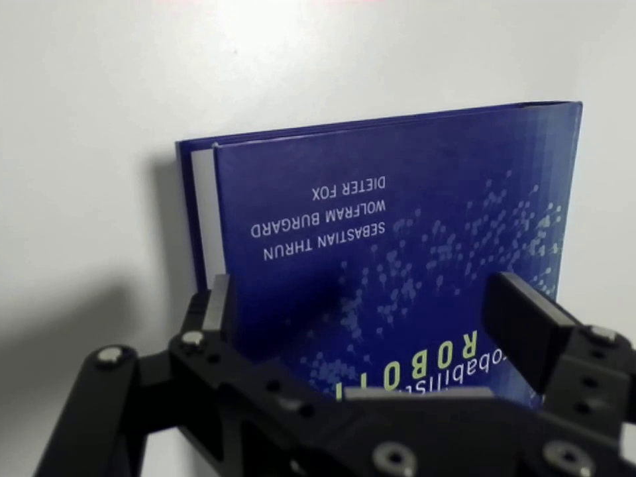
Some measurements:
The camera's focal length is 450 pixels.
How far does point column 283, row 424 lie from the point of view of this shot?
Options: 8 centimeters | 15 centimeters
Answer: 8 centimeters
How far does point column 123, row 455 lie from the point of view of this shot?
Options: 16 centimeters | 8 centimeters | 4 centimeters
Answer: 8 centimeters
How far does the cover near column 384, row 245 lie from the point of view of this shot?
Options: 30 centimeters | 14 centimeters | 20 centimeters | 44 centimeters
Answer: 20 centimeters
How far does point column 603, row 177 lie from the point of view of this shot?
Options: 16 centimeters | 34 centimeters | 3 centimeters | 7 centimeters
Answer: 34 centimeters
